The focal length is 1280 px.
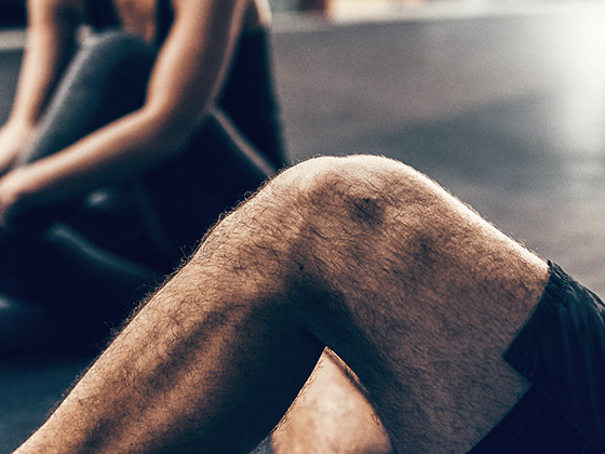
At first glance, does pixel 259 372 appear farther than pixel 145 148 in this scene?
No

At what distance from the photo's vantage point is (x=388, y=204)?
110cm

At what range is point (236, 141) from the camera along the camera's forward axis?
2430 millimetres

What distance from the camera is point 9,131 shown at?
266cm

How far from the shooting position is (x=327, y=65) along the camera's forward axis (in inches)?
278

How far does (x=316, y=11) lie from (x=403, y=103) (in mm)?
4590

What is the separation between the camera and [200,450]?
3.76 ft

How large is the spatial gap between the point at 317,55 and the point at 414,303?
21.5 feet

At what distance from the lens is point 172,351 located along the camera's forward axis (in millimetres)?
1132

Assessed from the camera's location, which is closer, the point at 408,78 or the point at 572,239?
the point at 572,239

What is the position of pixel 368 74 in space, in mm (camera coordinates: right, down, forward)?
(351, -806, 6692)

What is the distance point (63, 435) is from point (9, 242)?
1310 mm

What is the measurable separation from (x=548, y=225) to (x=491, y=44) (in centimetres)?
500

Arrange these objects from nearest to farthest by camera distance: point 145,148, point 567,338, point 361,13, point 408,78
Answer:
point 567,338, point 145,148, point 408,78, point 361,13

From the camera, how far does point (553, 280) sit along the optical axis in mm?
1090

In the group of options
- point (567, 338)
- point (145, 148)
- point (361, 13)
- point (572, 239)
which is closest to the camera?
point (567, 338)

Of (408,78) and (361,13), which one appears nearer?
(408,78)

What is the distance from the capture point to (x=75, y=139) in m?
2.35

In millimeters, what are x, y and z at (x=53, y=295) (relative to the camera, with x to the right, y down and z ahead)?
(-476, 130, 2501)

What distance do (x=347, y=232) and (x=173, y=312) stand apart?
17cm

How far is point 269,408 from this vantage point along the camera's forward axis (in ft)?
3.78

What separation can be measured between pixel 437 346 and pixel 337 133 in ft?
12.5

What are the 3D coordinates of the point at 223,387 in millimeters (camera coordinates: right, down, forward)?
(-68, 138, 1126)
